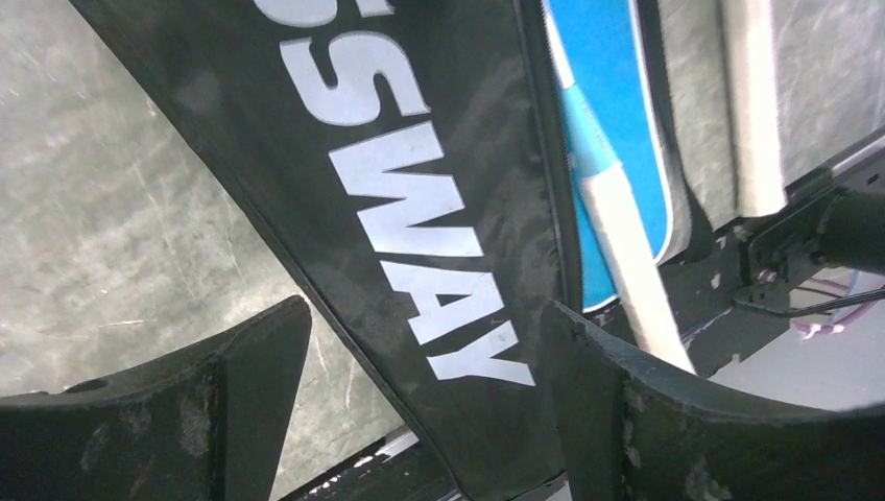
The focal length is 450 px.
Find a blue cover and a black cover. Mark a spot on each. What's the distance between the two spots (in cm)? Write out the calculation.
Blue cover: pixel (597, 23), depth: about 24.1 cm
Black cover: pixel (410, 88), depth: about 19.5 cm
Difference in the image plane: about 11.0 cm
Depth difference = 24.1 - 19.5 = 4.6 cm
Distance = sqrt(difference in the image plane^2 + depth difference^2) = sqrt(11.0^2 + 4.6^2) = 11.9 cm
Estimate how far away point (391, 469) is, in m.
0.275
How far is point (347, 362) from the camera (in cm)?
24.8
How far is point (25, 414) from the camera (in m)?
0.048
